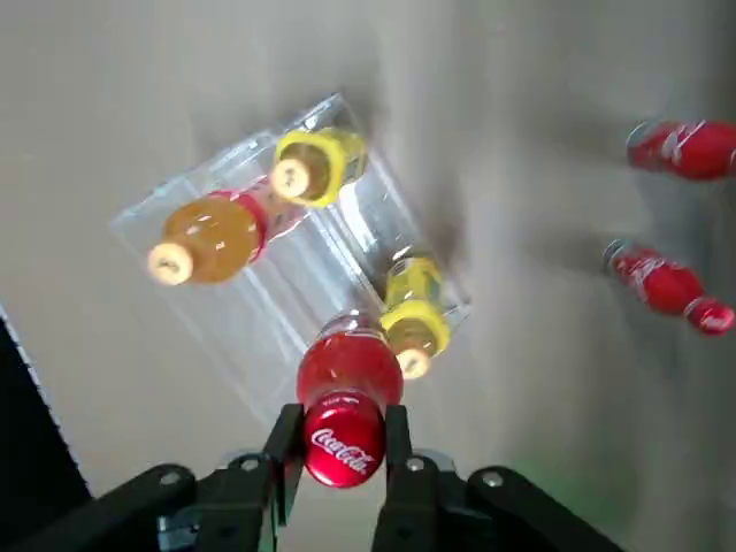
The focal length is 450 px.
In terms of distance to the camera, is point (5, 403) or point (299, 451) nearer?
point (299, 451)

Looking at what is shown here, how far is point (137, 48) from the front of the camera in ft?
1.727

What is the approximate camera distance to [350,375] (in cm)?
15.9

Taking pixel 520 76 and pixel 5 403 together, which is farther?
pixel 5 403

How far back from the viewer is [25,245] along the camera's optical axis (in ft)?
2.102

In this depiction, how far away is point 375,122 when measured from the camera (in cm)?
52.3

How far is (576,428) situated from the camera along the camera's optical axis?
0.634 meters

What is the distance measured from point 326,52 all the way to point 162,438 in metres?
0.646

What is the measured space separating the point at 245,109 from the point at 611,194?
445mm

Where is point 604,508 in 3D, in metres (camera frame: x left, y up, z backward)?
(-0.358, -0.347, -0.676)

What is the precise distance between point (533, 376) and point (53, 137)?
71.5 centimetres

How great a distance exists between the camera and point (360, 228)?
0.571 metres

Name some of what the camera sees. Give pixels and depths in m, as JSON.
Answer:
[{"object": "red cap", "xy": [342, 438], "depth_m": 0.133}]

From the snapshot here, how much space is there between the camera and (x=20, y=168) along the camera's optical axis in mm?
599

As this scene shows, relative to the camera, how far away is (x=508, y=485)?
9.8 cm

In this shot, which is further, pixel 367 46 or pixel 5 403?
pixel 5 403

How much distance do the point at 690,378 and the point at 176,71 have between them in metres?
0.761

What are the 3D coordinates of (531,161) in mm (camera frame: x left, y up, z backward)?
(-188, 140, -516)
